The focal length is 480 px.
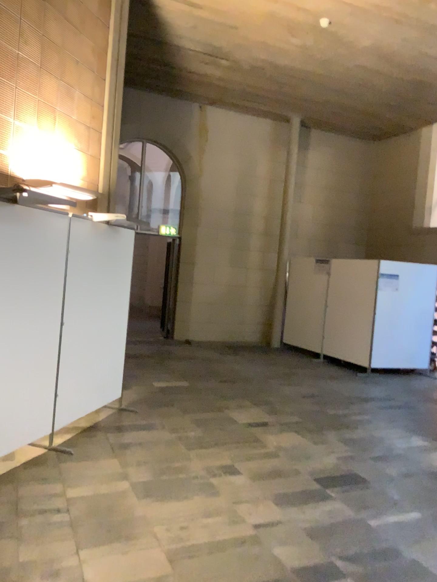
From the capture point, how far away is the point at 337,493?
3.63 m

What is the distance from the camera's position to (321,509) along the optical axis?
3.36m

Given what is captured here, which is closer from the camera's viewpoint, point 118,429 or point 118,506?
point 118,506

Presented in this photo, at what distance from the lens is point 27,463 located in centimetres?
365

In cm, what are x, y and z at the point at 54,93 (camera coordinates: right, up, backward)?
(-134, 158, -396)

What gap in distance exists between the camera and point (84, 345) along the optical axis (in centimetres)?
431

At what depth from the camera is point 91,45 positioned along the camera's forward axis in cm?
445

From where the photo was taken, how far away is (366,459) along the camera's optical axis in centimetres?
436

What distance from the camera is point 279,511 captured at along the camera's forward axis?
3275mm

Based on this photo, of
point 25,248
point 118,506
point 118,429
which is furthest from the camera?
point 118,429

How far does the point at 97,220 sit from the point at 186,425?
86.9 inches

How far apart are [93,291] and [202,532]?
7.55 feet

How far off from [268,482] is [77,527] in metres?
1.50

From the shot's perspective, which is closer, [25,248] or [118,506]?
[118,506]

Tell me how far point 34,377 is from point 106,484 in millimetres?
961

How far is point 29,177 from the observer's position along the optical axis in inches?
148

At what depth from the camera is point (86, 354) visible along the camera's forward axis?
437 cm

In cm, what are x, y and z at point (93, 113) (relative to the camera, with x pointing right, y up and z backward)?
(-118, 162, -456)

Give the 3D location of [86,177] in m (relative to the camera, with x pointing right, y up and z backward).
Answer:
(-1.23, 1.01, -4.50)

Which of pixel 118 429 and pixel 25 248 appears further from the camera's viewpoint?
pixel 118 429

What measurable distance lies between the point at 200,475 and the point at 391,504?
1.43 meters

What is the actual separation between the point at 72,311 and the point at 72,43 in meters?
2.31

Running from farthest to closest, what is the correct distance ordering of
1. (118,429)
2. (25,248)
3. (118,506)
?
1. (118,429)
2. (25,248)
3. (118,506)
